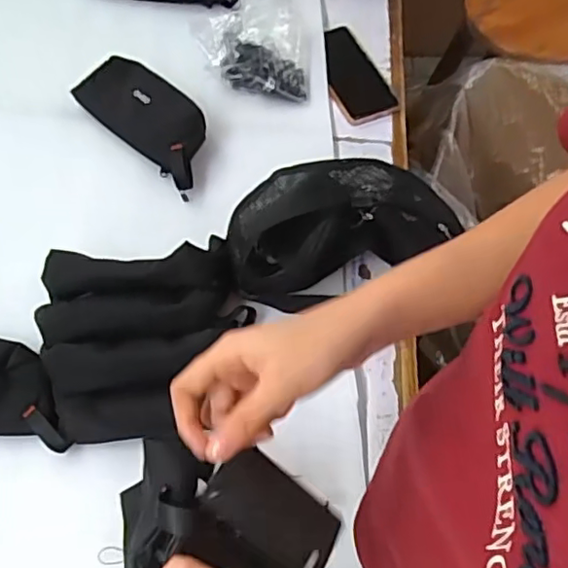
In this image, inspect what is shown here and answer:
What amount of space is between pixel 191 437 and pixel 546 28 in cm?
118.4

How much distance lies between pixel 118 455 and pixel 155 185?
32.6 centimetres

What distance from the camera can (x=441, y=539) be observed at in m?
0.32

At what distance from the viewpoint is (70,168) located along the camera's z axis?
0.74 m

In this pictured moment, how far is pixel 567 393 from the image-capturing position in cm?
22.6

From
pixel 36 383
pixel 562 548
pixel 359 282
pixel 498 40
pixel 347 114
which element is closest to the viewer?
pixel 562 548

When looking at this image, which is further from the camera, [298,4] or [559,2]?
[559,2]

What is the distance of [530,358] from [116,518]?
0.43m

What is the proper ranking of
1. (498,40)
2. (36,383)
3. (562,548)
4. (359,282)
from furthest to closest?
(498,40) > (359,282) > (36,383) > (562,548)

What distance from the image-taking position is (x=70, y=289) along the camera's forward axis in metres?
0.58

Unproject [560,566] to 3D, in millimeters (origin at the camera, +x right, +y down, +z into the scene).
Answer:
(98, 100, 209)

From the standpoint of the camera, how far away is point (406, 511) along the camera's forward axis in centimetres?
36.8

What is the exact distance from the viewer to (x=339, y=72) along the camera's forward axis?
0.84 m

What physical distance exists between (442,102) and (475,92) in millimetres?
76

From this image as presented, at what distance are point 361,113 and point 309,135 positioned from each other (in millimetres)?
77

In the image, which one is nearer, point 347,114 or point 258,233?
point 258,233

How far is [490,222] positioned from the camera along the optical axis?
1.311 ft

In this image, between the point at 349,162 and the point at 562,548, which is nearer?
the point at 562,548

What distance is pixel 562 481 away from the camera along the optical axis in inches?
8.43

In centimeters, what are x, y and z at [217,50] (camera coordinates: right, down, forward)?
(-9.0, -31.0, 81.8)

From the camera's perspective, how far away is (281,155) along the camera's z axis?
778mm

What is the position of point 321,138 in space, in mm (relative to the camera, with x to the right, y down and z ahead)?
(47, -188, 796)

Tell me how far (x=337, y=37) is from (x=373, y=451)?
58.6cm
